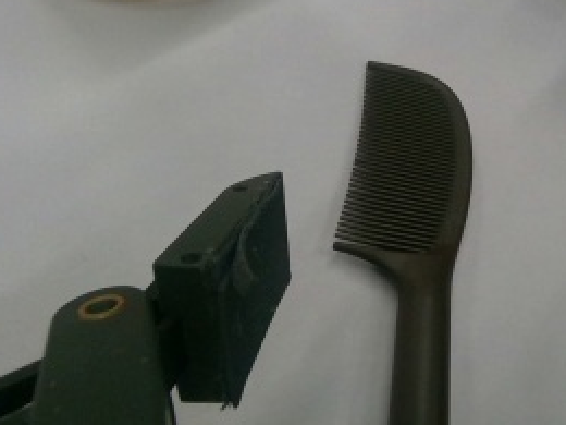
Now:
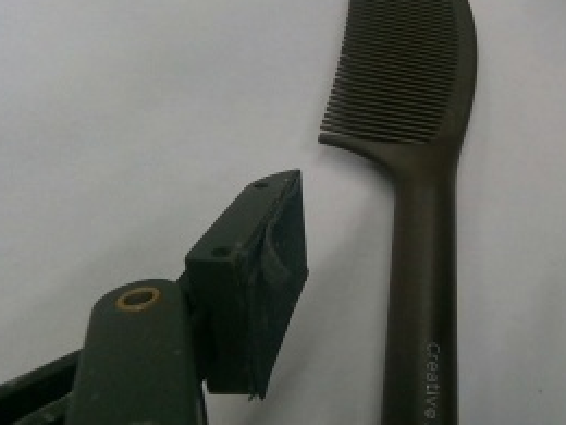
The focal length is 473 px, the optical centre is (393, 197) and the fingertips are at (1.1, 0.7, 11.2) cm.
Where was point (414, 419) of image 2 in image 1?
out of view
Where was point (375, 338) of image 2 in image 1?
out of view
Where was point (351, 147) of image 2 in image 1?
[361, 254]
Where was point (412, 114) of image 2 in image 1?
[414, 223]
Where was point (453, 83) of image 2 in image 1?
[451, 194]
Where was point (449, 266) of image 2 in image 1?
[444, 370]
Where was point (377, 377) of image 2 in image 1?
out of view
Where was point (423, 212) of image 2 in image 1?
[422, 320]
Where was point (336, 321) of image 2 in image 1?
[341, 414]
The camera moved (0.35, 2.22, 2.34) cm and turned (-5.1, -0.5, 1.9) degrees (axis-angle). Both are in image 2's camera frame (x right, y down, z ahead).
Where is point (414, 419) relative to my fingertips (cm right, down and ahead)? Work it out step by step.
Match in image 1: out of view, so can't triangulate
Depth ≈ 10.8 cm
Right of the camera = (x − centre x) × depth ÷ focal length = (414 − 393) × 10.8 ÷ 473 = 0.5 cm
Down from the camera = (y − centre y) × depth ÷ focal length = (419 − 197) × 10.8 ÷ 473 = 5.1 cm
From the fingertips = (right, down, depth) − fingertips = (0.5, 5.1, 10.8) − (1.1, 0.7, 11.2) = (-0.6, 4.4, -0.4) cm
Is that point where the fingertips would close? no
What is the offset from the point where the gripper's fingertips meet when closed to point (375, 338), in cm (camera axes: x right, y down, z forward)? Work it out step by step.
Match in image 1: out of view, so can't triangulate
Depth ≈ 13.5 cm
Right of the camera = (x − centre x) × depth ÷ focal length = (375 − 393) × 13.5 ÷ 473 = -0.5 cm
Down from the camera = (y − centre y) × depth ÷ focal length = (338 − 197) × 13.5 ÷ 473 = 4.0 cm
From the fingertips = (right, down, depth) − fingertips = (-0.5, 4.0, 13.5) − (1.1, 0.7, 11.2) = (-1.6, 3.3, 2.3) cm
Is that point where the fingertips would close? no
